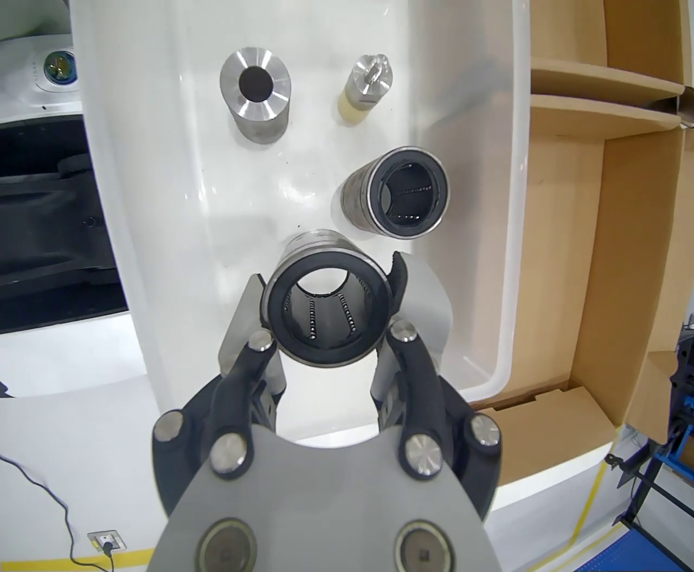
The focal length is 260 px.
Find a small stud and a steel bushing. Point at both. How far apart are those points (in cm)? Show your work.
Small stud: at (369, 83), depth ≈ 15.1 cm
Steel bushing: at (257, 100), depth ≈ 14.3 cm
Gap in the image plane ≈ 6.6 cm
Depth gap = 15.1 − 14.3 = 0.8 cm
Distance = √(gap in the image plane² + depth gap²) = √(6.6² + 0.8²) = 6.6 cm
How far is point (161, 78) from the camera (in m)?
0.17
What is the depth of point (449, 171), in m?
0.18
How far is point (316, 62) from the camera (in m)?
0.19
